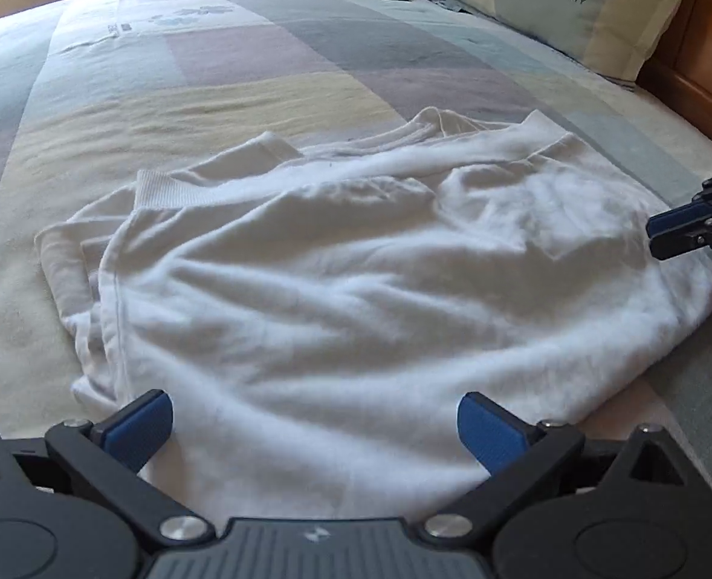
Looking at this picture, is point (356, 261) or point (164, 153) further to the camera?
point (164, 153)

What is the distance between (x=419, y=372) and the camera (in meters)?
0.197

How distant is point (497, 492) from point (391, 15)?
852 millimetres

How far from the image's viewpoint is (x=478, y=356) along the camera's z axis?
0.211 meters

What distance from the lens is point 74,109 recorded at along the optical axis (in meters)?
0.336

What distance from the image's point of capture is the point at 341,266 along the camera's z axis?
0.743ft

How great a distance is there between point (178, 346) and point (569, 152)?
1.148 feet

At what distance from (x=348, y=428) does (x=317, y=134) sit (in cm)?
25.3

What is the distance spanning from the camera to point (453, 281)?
229mm

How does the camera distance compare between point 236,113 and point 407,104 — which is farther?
point 407,104

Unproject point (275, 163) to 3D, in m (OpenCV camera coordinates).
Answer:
(-0.054, -0.087, 0.300)

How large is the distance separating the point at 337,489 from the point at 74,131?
34.5 cm

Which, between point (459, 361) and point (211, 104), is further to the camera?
point (211, 104)

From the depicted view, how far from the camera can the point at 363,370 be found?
192 millimetres

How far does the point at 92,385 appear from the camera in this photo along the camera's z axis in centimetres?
16.4

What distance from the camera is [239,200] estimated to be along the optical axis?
244mm

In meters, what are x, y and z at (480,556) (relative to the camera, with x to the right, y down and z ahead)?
(0.019, 0.038, 0.056)

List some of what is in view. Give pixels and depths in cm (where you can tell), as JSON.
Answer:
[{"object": "patchwork bedspread", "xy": [260, 57], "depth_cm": 46.4}, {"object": "wooden headboard", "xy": [695, 57]}]
